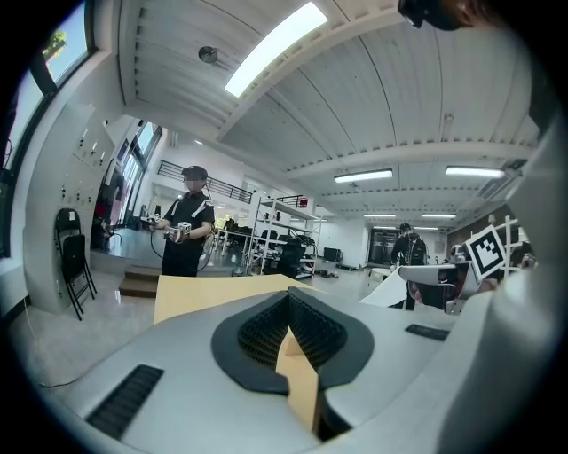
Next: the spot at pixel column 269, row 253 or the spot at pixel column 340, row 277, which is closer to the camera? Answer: the spot at pixel column 269, row 253
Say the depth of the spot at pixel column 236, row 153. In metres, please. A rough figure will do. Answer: 2.4 meters
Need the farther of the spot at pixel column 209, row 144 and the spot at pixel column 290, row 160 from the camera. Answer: the spot at pixel column 290, row 160
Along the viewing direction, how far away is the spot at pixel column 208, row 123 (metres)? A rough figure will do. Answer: 1.9 meters
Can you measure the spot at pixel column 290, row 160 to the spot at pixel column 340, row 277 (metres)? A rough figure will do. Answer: 4.0 meters
